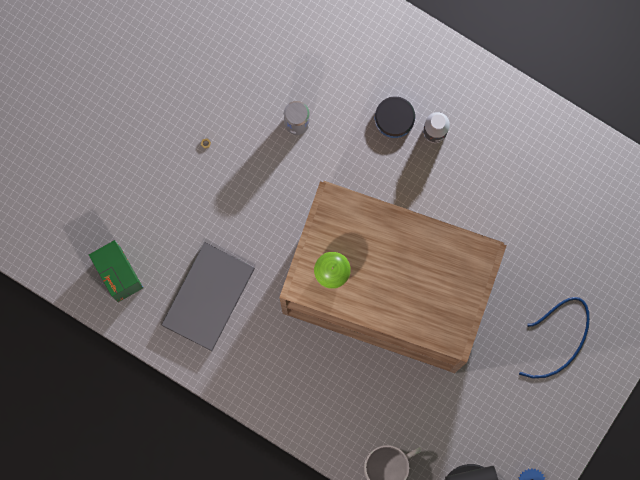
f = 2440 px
the depth at the box at [116, 271]? Use a full sentence.
Answer:
The camera depth at the box at [116, 271] is 497 cm.
Say the depth of the can at [296, 117]. Use a full sentence.
Answer:
The camera sees the can at [296, 117] at a depth of 503 cm.
In three-dimensional space, how far apart are the can at [296, 117] and the box at [116, 271]? Use a full sentence.
Answer:
The distance separating the can at [296, 117] and the box at [116, 271] is roughly 49 cm.
Point [137, 466] and point [196, 271]: distance? Use a full sentence.
Answer:
The direct distance between point [137, 466] and point [196, 271] works out to 103 cm.
Which is at a greater distance from the camera, point [205, 93] or point [141, 454]? Use a full sentence.
Answer:
Given point [205, 93] and point [141, 454], the farther one from the lens is point [141, 454].
what depth is point [137, 466] at
Use a full sentence.
Answer:
The range from the camera to point [137, 466] is 599 cm.
